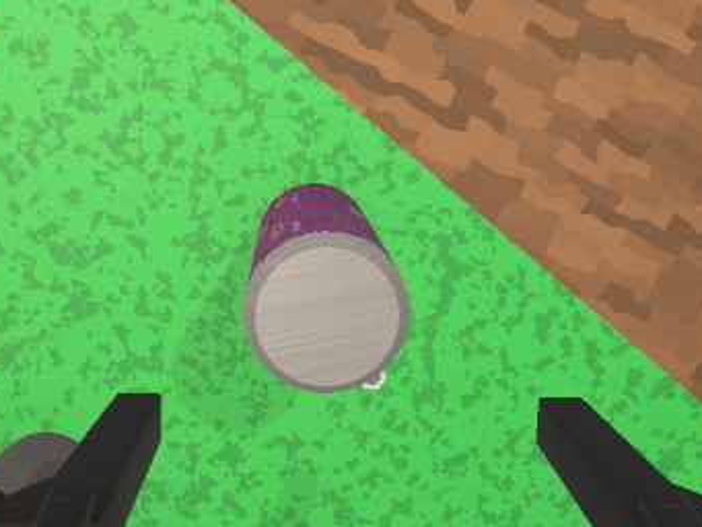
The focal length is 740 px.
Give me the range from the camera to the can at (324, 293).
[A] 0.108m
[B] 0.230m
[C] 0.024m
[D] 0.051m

B

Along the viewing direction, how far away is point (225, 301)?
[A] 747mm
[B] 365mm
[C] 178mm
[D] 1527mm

B

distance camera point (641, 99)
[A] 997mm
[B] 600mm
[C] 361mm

C

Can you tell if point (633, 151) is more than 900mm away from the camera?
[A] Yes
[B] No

B

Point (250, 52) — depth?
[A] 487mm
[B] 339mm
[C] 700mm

B

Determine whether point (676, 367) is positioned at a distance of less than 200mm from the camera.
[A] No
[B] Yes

A

